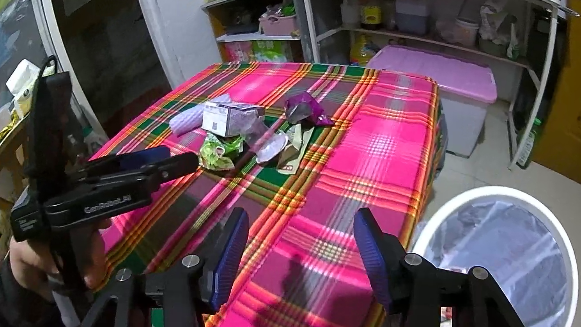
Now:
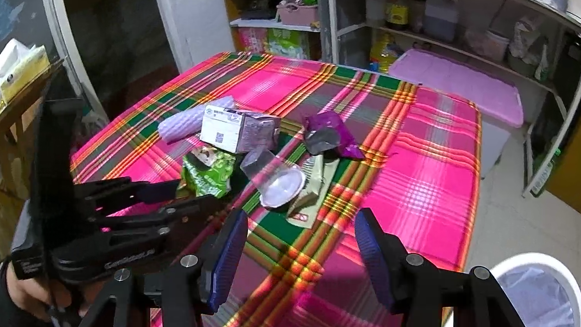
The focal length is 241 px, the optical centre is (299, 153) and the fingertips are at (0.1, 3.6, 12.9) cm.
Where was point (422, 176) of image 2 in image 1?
[381, 132]
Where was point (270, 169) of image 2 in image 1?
[262, 141]
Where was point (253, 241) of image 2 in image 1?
[252, 188]
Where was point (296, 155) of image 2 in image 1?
[282, 129]
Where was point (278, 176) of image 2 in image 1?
[268, 143]
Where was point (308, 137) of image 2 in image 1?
[290, 115]
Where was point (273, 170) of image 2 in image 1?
[264, 141]
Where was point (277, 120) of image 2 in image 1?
[261, 109]
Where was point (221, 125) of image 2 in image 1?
[215, 116]
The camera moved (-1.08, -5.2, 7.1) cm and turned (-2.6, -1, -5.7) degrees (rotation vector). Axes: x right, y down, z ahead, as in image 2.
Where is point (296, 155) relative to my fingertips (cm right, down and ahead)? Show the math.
Same point in image 1: (282, 129)
Lens distortion: small
With the camera's turn undone = (282, 129) rotated by (2.6, 1, 5.7) degrees = (289, 117)
Parallax in y = 117 - 155 = -38 px
Pixels from centre = 117 - 153 = -36 px
Depth = (focal length * move down - pixels from centre * move ahead) / parallax = (241 * (-5.2) - (-36) * 7.1) / (-38) = (-1253.2 - (-255.6)) / (-38) = -997.6 / (-38) = 26.3 cm
Right of the camera = (x - centre x) * depth / focal length = (296 - 299) * 26.3 / 241 = -0.3 cm
Down from the camera = (y - centre y) * depth / focal length = (155 - 153) * 26.3 / 241 = 0.2 cm
Offset = (right, down, depth) - fingertips = (-0.3, 0.2, 26.3) - (0.1, 3.6, 12.9) = (-0.4, -3.4, 13.4) cm
Between the fingers? no
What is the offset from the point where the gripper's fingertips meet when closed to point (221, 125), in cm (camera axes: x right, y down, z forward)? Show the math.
Same point in image 1: (215, 116)
Lens distortion: too large to triangulate
Depth by eye ≈ 21.2 cm
Right of the camera ≈ -7.2 cm
Down from the camera ≈ -2.6 cm
Offset = (right, down, depth) - fingertips = (-7.2, -2.6, 21.2) - (0.1, 3.6, 12.9) = (-7.3, -6.2, 8.3) cm
Between the fingers? no
